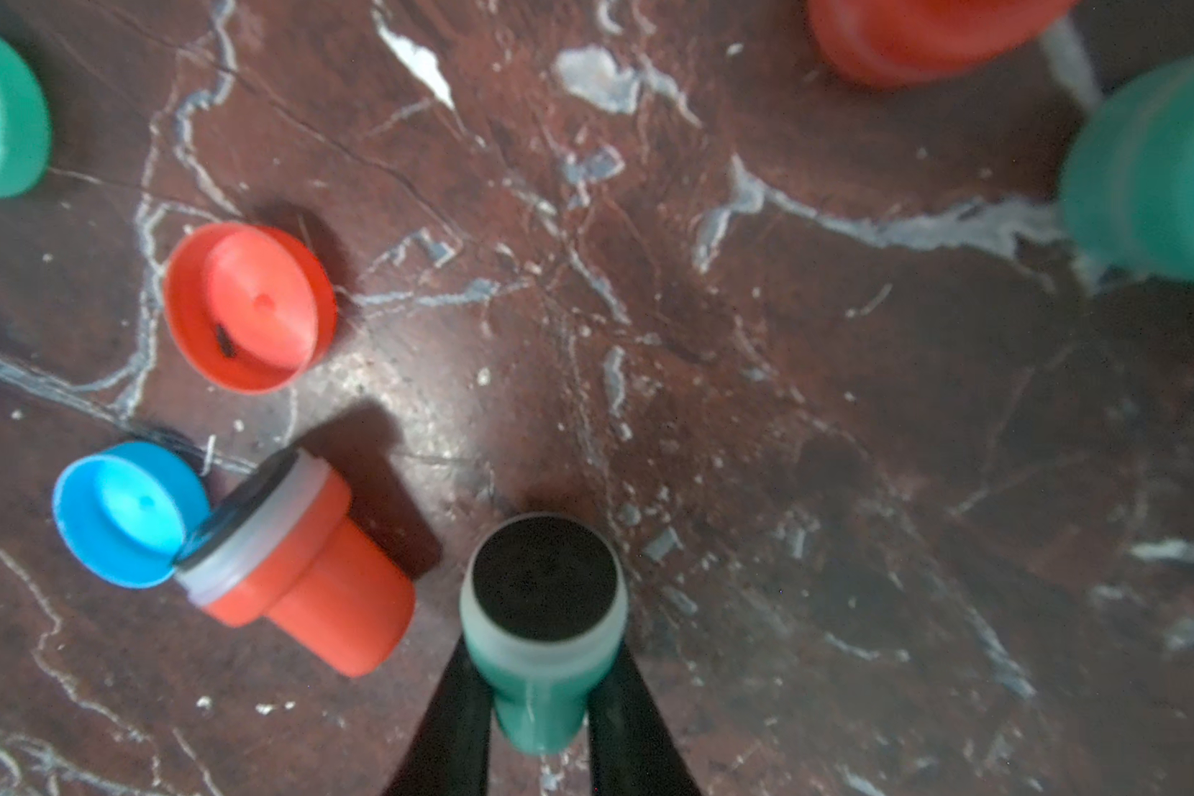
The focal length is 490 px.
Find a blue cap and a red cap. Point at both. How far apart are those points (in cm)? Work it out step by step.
Blue cap: at (129, 495), depth ≈ 9.9 cm
Red cap: at (249, 291), depth ≈ 8.4 cm
Offset across the image ≈ 5.0 cm
Depth offset = 9.9 - 8.4 = 1.5 cm
Straight-line distance = sqrt(offset across the image^2 + depth offset^2) = sqrt(5.0^2 + 1.5^2) = 5.2 cm
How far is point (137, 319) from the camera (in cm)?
9.1
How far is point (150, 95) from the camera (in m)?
0.08
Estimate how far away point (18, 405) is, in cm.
9.8
